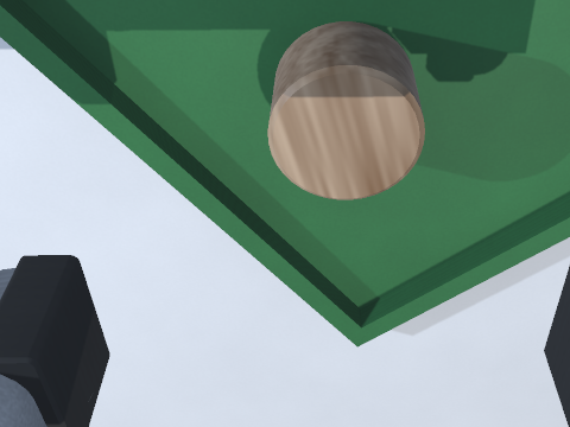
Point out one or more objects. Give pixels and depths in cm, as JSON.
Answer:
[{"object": "tray", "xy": [482, 174], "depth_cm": 18.2}, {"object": "cylinder", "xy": [346, 112], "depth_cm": 14.3}]

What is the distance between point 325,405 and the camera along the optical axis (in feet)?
0.825

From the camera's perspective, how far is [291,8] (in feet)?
0.513

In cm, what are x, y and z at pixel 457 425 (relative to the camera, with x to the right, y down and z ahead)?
(6.6, 8.1, 25.6)

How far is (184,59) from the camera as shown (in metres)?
0.166

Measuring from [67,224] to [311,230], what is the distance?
0.072 meters

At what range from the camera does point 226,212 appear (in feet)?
0.603

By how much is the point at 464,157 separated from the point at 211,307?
0.096 m

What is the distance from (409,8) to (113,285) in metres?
0.126

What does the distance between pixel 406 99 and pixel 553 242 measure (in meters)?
0.073

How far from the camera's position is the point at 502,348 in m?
0.228

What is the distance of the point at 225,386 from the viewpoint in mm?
247

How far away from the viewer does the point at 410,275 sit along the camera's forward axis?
206mm

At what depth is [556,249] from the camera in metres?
0.200

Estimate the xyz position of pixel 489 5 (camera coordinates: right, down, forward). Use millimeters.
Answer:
(47, -48, 153)
